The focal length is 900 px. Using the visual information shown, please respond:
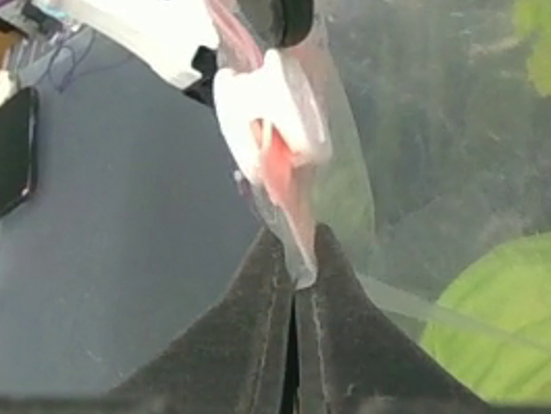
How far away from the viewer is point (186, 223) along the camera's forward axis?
0.700 metres

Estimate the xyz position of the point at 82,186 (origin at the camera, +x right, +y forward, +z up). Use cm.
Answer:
(-17.7, 83.5, 2.0)

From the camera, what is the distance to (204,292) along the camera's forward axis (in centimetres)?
65.4

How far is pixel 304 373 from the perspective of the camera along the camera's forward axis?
87mm

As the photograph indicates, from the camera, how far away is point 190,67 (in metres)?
0.483

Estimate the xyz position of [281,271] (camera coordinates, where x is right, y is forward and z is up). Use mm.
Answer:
(1, 121, -8)

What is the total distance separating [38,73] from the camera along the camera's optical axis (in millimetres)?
989

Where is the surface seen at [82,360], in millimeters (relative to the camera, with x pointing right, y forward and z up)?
(-151, 725, -119)

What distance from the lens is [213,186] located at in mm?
694

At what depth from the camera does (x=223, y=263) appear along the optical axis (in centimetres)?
65.1

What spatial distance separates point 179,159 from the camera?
29.16 inches

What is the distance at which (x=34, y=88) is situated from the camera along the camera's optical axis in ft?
3.211
